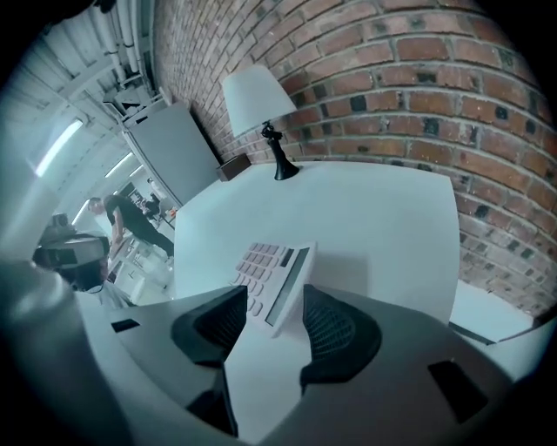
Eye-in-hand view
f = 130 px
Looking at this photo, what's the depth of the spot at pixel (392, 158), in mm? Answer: The spot at pixel (392, 158) has a depth from the camera of 271 millimetres.
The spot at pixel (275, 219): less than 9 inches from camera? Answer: No.
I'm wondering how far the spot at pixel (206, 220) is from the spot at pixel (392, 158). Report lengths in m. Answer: A string stretched from the spot at pixel (392, 158) to the spot at pixel (206, 220) would measure 0.636 metres.
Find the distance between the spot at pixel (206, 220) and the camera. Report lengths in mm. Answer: Measured from the camera, the spot at pixel (206, 220) is 468 millimetres away.
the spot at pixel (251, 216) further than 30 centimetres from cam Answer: Yes.
